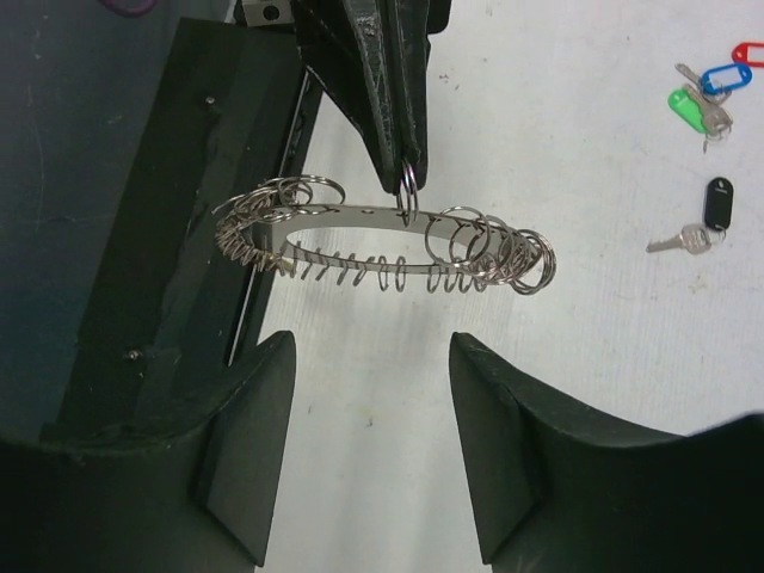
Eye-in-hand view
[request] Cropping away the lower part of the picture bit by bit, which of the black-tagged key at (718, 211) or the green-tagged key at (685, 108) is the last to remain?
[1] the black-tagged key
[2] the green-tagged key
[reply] [2] the green-tagged key
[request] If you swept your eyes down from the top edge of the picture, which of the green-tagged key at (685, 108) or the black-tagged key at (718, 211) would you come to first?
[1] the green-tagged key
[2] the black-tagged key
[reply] [1] the green-tagged key
